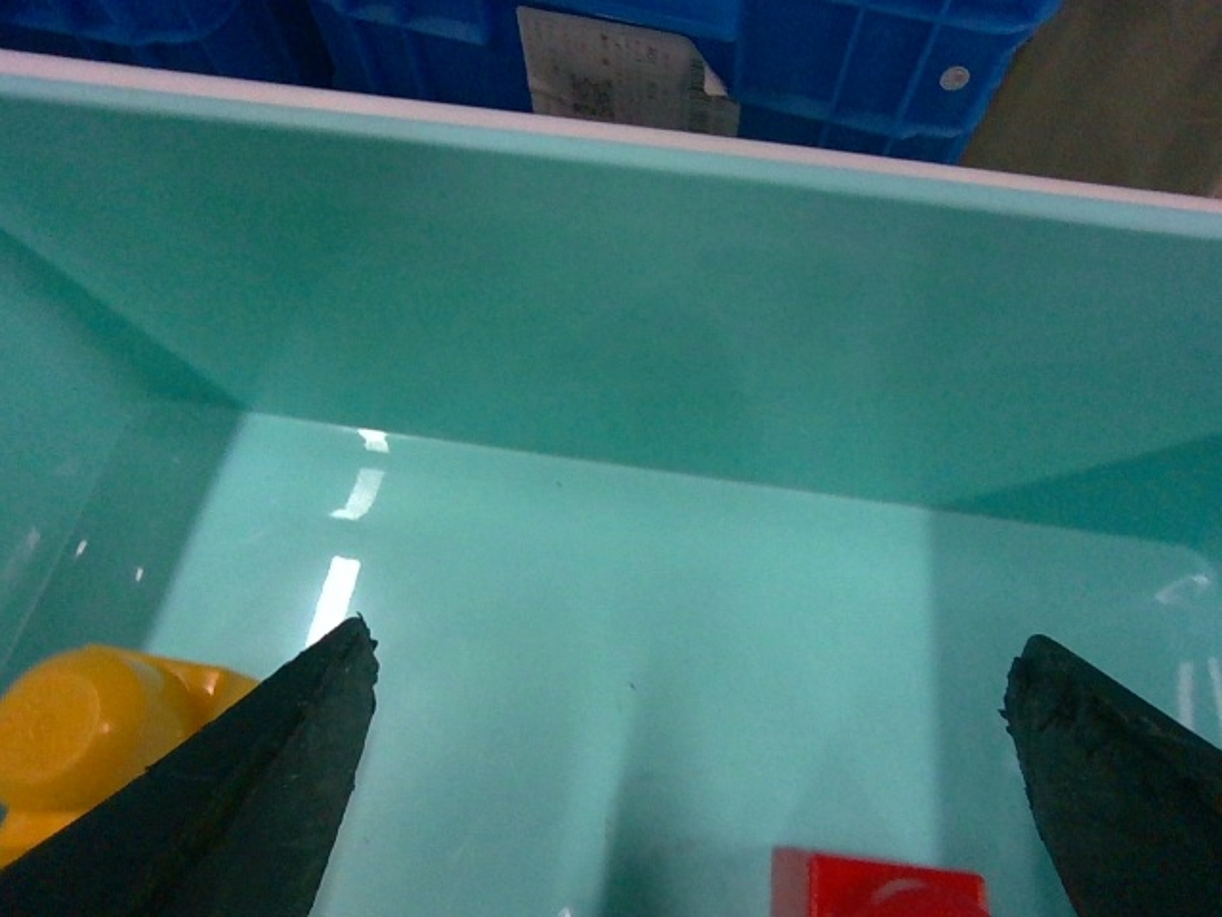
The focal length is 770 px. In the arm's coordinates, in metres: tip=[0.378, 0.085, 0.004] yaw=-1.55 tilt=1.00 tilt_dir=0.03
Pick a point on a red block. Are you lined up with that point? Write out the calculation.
Red block: pixel (812, 883)
Going straight down, the gripper lands at: (665, 742)
Gap right in the image ≈ 0.024 m
Gap up in the image ≈ -0.029 m
Image right, in the arm's axes = (cos(yaw), sin(yaw)) = (cos(-1.55), sin(-1.55)) = (0.021, -1.000)
Image up, in the arm's axes = (-sin(yaw), cos(yaw)) = (1.000, 0.021)
Move = gap right × image right + gap up × image up = 0.024 × (0.021, -1.000) + (-0.029) × (1.000, 0.021) = (-0.028, -0.025) m
Goal = tip + move = (0.378, 0.085) + (-0.028, -0.025) = (0.350, 0.060) m
Length of the move = √((-0.028)² + (-0.025)²) = 0.038 m
Lined up (within 0.02 m)? 0.038 ≥ 0.02, so no
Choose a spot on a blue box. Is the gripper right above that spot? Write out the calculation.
Blue box: pixel (249, 39)
Going straight down, the gripper lands at: (665, 742)
Gap right in the image ≈ -0.187 m
Gap up in the image ≈ 0.305 m
Image right, in the arm's axes = (cos(yaw), sin(yaw)) = (cos(-1.55), sin(-1.55)) = (0.021, -1.000)
Image up, in the arm's axes = (-sin(yaw), cos(yaw)) = (1.000, 0.021)
Move = gap right × image right + gap up × image up = -0.187 × (0.021, -1.000) + 0.305 × (1.000, 0.021) = (0.301, 0.193) m
Goal = tip + move = (0.378, 0.085) + (0.301, 0.193) = (0.679, 0.278) m
Length of the move = √(0.301² + 0.193²) = 0.358 m
Lined up (within 0.02 m)? 0.358 ≥ 0.02, so no
